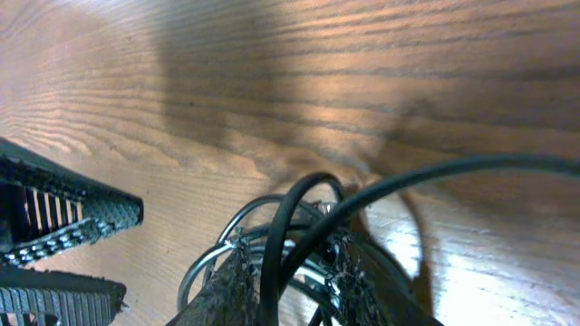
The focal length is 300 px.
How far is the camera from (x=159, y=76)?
252mm

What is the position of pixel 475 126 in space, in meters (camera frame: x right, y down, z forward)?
(0.077, -0.015, 0.120)

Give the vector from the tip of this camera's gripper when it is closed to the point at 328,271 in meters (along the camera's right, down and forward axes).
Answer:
(0.020, 0.017, 0.044)

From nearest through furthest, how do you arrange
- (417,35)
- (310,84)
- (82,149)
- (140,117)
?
(417,35) → (310,84) → (140,117) → (82,149)

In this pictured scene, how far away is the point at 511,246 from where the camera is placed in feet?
0.367

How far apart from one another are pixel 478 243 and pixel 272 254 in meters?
0.086

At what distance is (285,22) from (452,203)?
13.5cm

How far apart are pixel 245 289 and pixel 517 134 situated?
0.114 meters

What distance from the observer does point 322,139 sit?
16.0cm

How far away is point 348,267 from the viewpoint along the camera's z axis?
0.258 feet

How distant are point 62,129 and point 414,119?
427 mm

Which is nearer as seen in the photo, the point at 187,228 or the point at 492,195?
the point at 492,195

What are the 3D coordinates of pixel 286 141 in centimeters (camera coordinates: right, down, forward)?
(0.0, -1.2, 17.4)

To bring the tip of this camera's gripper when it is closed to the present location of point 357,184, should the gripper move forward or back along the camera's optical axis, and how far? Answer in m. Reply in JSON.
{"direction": "forward", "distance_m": 0.054}

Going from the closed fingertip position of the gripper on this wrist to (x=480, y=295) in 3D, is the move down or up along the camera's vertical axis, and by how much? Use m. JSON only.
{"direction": "down", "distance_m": 0.019}

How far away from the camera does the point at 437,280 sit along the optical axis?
126mm

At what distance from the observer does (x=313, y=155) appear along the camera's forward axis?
0.163m

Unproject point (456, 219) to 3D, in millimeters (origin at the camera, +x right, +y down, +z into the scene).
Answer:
(71, 24, 123)

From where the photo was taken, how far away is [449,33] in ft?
0.412

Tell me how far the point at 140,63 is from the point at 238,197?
0.568ft

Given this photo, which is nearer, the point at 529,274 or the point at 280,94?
the point at 529,274

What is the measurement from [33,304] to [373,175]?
13.4 centimetres

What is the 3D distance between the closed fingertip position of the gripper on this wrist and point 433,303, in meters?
0.077

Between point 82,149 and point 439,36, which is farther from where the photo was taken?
point 82,149

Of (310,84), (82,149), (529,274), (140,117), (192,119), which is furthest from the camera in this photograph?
(82,149)

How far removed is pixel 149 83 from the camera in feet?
0.858

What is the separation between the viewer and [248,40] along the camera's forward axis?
19.3cm
